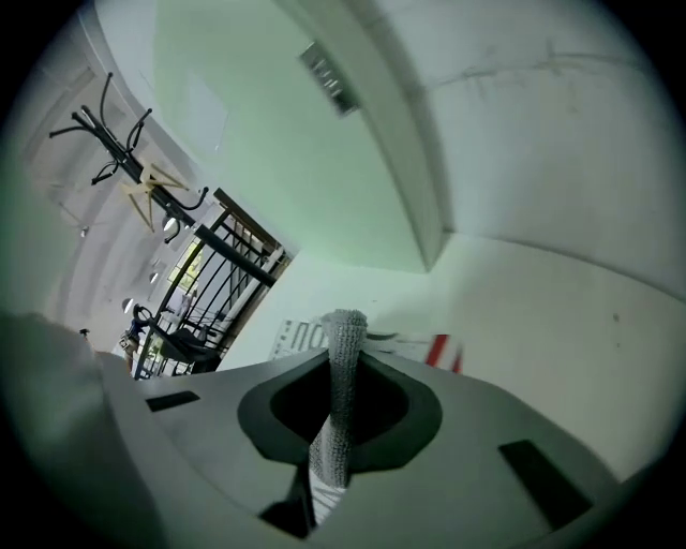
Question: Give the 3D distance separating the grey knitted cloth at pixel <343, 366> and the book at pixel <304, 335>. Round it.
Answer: around 0.07 m

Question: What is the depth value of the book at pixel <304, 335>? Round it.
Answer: around 0.15 m

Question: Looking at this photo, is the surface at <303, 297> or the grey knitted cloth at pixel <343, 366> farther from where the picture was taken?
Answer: the surface at <303, 297>

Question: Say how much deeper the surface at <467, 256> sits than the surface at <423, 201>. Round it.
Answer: around 0.02 m

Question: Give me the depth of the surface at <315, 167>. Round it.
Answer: around 0.09 m

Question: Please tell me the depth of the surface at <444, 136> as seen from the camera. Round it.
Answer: around 0.09 m

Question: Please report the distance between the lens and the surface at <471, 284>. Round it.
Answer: around 0.12 m

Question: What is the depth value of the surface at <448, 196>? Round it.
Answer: around 0.13 m

